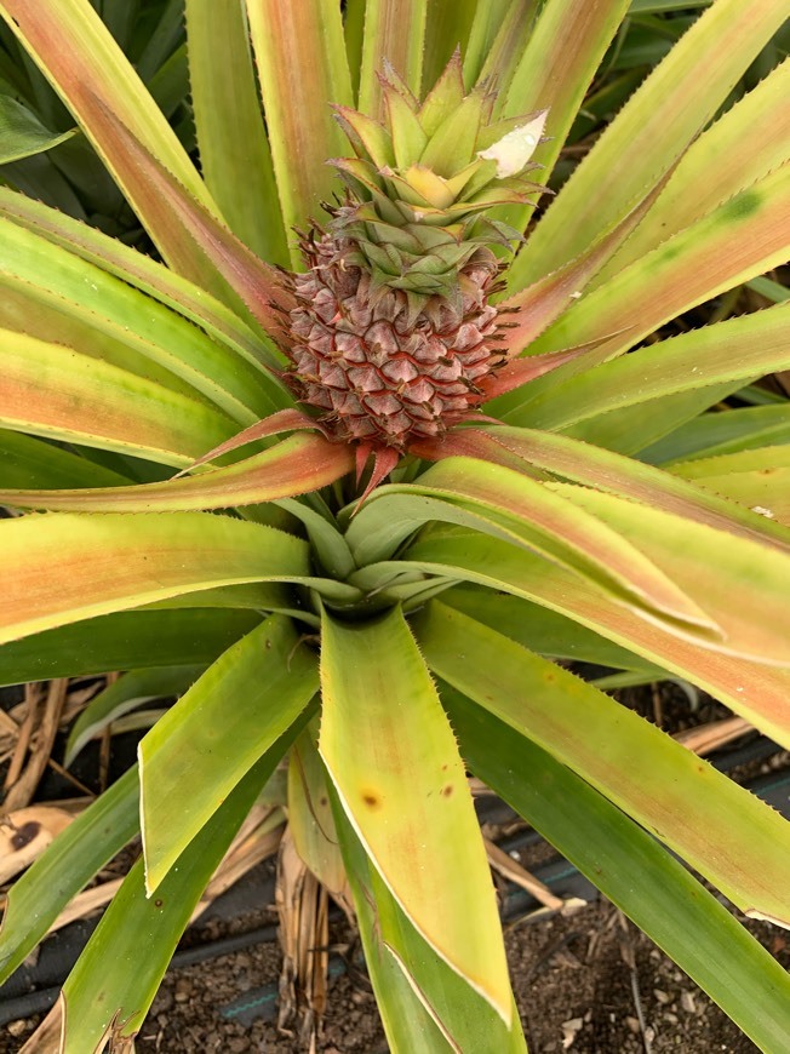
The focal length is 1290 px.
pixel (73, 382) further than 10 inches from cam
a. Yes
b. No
a
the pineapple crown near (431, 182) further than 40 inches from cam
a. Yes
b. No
b
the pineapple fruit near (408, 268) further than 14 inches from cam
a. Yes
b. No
a
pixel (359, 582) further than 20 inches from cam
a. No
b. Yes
b
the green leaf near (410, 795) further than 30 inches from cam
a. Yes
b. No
b
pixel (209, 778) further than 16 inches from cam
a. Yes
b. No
a
